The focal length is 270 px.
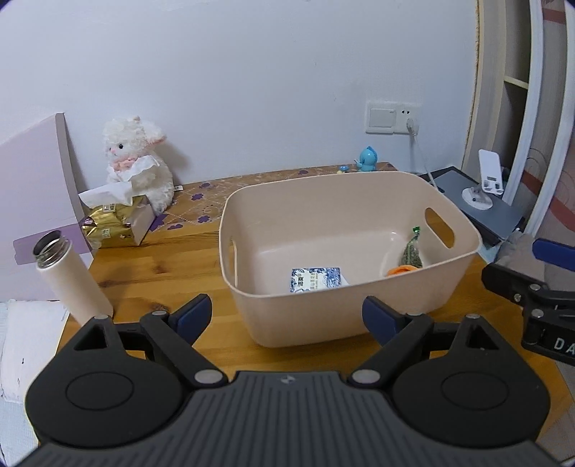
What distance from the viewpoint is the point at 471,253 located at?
0.236m

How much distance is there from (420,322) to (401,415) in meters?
0.051

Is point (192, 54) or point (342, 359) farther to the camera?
point (192, 54)

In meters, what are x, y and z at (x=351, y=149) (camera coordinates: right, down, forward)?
(0.171, -0.229, 0.684)

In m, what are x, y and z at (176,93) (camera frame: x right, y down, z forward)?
(-0.254, -0.322, 0.514)

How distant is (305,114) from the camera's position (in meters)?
0.606

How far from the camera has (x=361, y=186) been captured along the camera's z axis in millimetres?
398

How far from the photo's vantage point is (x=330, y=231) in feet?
1.427

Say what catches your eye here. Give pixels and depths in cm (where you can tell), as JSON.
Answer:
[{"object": "white plush lamb", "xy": [138, 162], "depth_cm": 48.1}, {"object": "small green-tied sachet", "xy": [411, 251], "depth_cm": 35.7}, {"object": "gold tissue box", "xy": [115, 222], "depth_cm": 44.6}, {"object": "beige plastic bin", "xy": [358, 315]}, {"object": "blue-and-white packet", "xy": [316, 280]}, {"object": "white flask", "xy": [72, 280], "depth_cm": 25.4}]

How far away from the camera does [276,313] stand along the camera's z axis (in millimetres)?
235

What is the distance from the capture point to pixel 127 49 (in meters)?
0.413

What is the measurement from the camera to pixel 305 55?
0.513 meters

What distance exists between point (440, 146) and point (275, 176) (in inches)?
20.87

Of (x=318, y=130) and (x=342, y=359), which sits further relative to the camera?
(x=318, y=130)

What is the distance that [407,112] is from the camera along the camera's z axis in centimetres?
63.1

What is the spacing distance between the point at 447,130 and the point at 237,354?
82.6cm

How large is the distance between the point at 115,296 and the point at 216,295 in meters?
0.179
